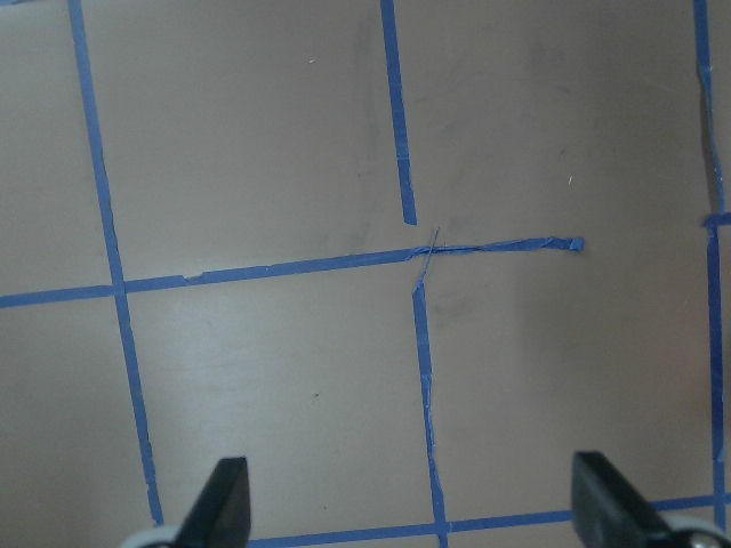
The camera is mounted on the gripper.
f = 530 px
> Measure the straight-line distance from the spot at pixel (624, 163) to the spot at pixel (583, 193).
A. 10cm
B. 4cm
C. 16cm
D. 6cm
B
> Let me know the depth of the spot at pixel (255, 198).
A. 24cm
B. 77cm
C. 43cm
C
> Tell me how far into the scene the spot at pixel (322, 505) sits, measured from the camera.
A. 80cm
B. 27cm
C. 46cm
C
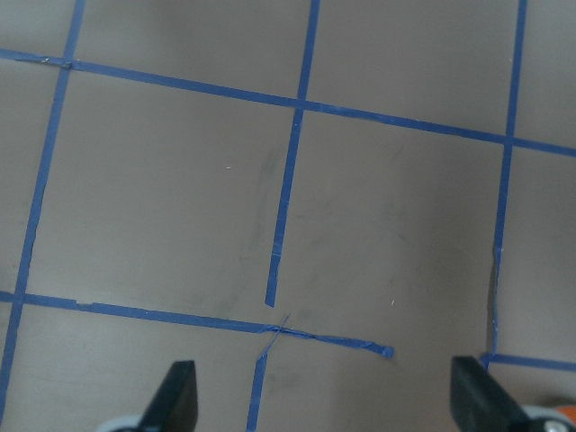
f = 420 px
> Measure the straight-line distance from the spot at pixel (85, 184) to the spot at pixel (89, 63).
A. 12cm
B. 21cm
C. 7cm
A
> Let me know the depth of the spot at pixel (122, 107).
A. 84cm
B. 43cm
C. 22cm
B
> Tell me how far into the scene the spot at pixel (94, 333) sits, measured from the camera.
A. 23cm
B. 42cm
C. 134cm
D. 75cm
B
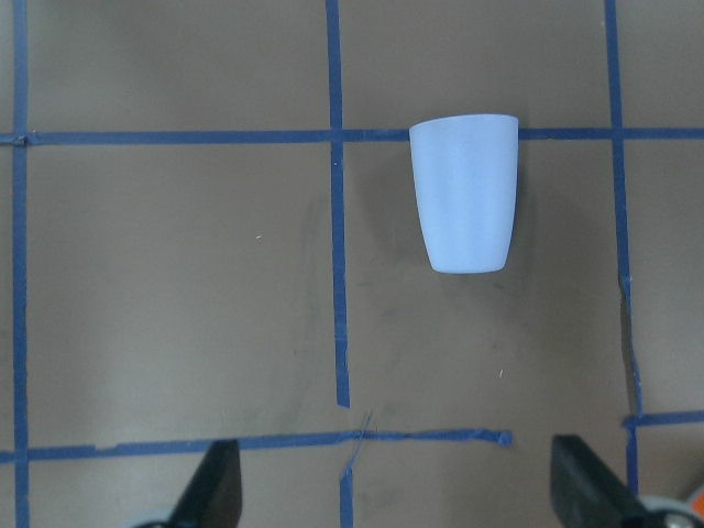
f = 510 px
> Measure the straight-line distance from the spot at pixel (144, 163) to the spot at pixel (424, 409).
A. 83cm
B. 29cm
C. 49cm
B
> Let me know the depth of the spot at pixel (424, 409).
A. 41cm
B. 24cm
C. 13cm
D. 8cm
A
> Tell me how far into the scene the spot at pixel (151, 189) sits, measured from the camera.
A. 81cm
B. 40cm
B
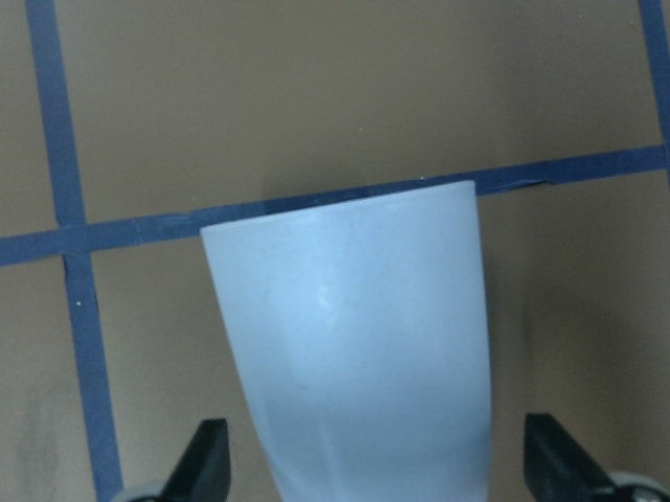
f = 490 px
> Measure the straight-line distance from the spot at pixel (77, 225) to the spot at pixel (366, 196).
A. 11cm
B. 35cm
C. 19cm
A
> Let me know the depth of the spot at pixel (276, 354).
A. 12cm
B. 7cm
A
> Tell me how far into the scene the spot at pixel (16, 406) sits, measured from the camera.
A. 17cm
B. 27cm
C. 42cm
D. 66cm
A
